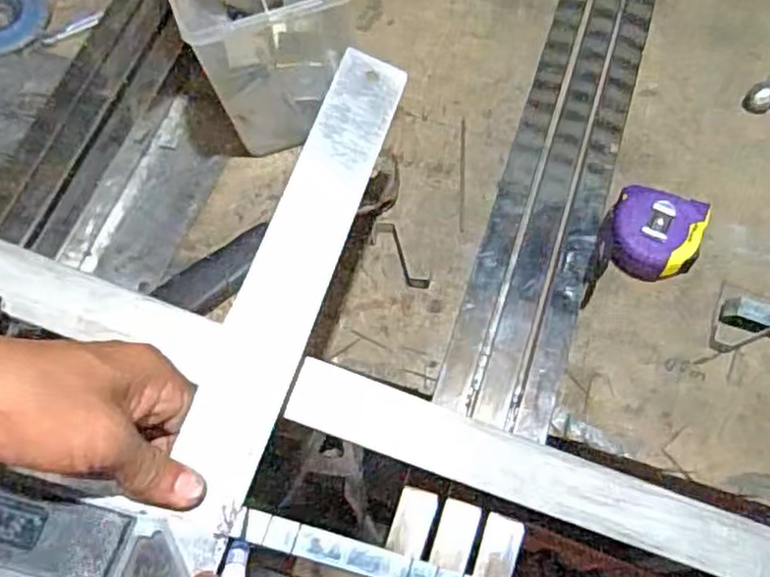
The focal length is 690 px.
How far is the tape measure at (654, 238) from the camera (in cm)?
56.2
